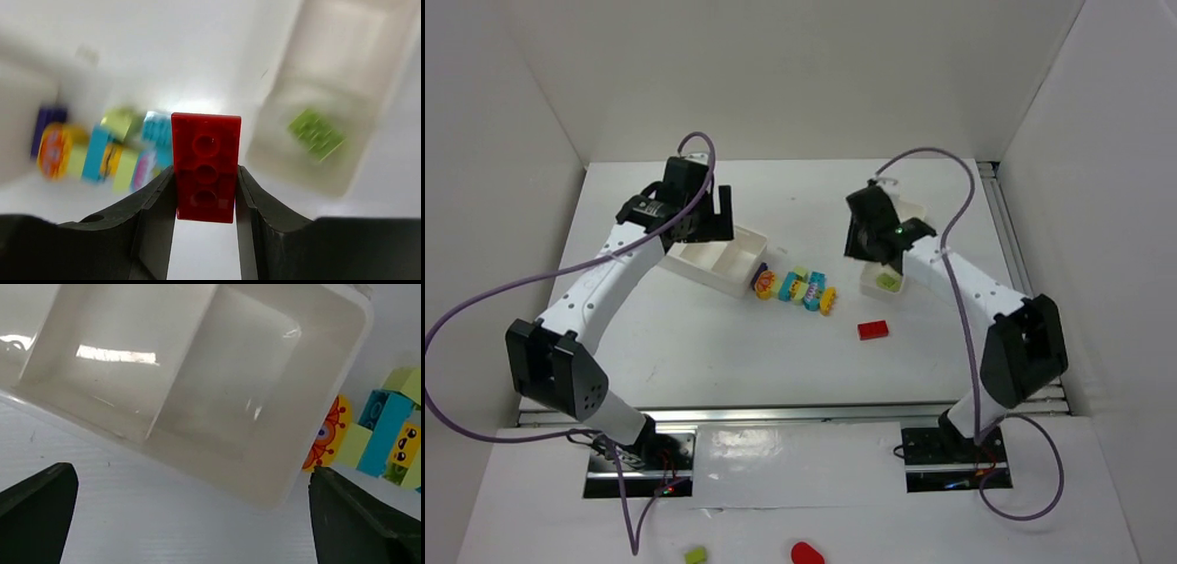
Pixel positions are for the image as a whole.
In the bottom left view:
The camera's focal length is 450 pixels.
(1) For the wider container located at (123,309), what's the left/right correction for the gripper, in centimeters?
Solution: left: 5.6 cm
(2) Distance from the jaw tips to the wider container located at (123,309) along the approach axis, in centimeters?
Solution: ~19.6 cm
